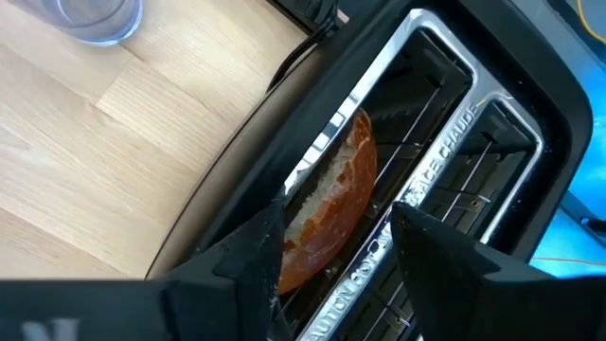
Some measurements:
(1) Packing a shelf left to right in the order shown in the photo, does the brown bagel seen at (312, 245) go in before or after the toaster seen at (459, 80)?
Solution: before
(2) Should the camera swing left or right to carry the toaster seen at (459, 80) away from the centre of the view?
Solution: left
